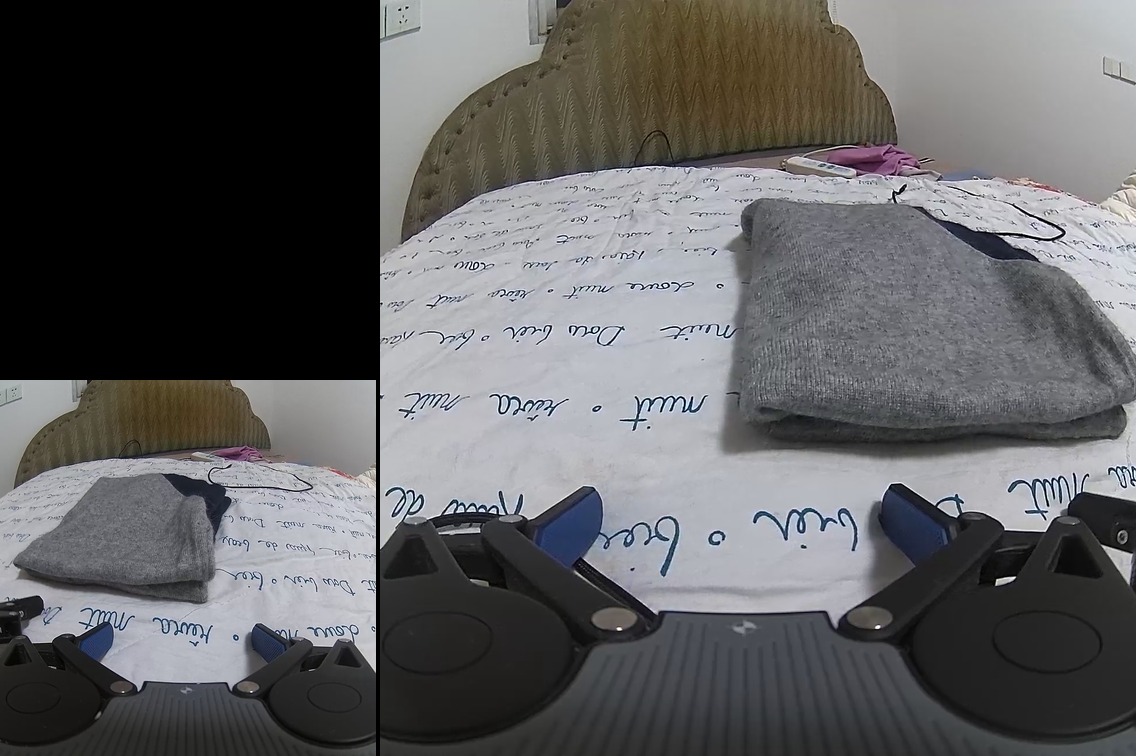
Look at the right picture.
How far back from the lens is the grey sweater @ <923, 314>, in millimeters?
209 mm.
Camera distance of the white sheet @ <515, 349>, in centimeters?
22.4 cm.
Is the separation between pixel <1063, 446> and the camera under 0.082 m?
No.
